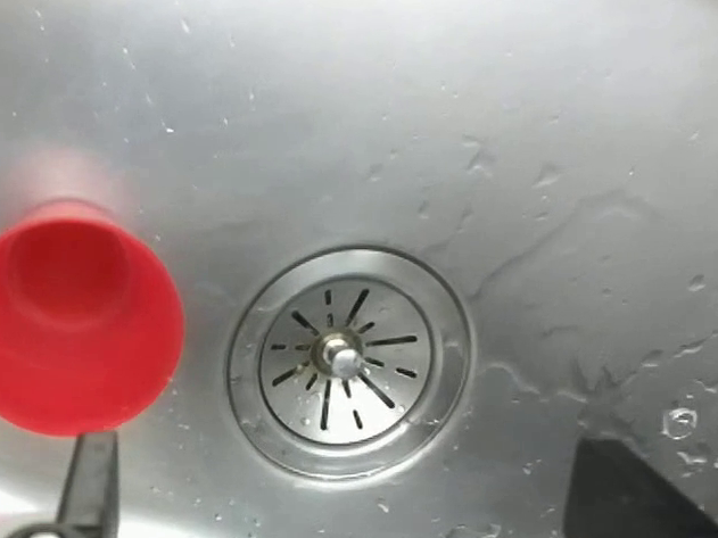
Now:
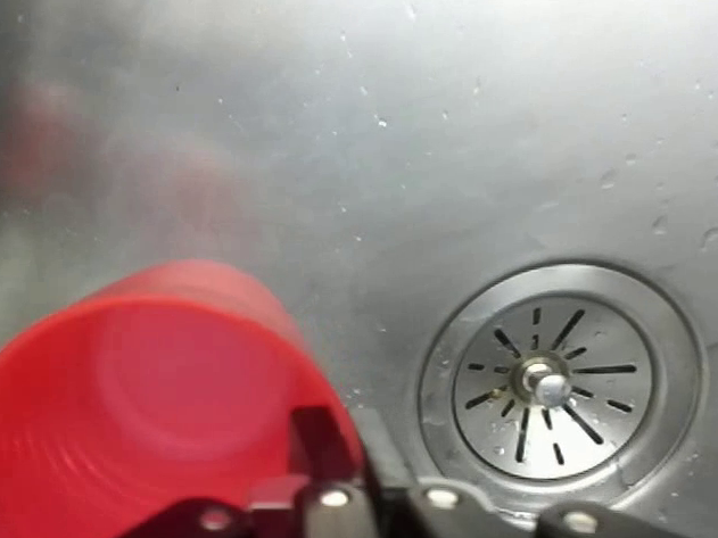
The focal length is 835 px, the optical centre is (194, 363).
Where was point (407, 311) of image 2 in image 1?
[210, 301]
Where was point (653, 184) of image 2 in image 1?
[414, 176]
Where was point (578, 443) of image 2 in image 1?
[374, 408]
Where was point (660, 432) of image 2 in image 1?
[440, 393]
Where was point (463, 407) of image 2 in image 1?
[270, 385]
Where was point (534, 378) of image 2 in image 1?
[332, 352]
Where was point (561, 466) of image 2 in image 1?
[360, 430]
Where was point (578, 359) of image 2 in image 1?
[369, 333]
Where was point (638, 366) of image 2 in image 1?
[419, 336]
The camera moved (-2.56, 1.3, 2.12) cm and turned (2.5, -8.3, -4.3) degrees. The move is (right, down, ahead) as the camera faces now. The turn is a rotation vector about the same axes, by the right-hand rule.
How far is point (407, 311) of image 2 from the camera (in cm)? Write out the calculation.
In image 1: (210, 301)
Lens distortion: small
Corrected for the turn = (210, 301) rotated by (-2.5, 8.3, 4.3) degrees = (335, 343)
Shift in x = 335 − 407 = -72 px
Pixels from centre = 335 − 194 = 141 px
Depth = (focal length × move right − pixels from centre × move ahead) / shift = (835 × (-2.56) − 141 × 2.12) / (-72) = (-2137.6 − 298.92) / (-72) = -2436.52 / (-72) = 33.8 cm
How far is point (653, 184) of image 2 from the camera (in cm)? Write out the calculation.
In image 1: (414, 176)
Lens distortion: small
Corrected for the turn = (414, 176) rotated by (-2.5, 8.3, 4.3) degrees = (560, 228)
Shift in x = 560 − 653 = -93 px
Pixels from centre = 560 − 194 = 366 px
Depth = (focal length × move right − pixels from centre × move ahead) / shift = (835 × (-2.56) − 366 × 2.12) / (-93) = (-2137.6 − 775.92) / (-93) = -2913.52 / (-93) = 31.3 cm
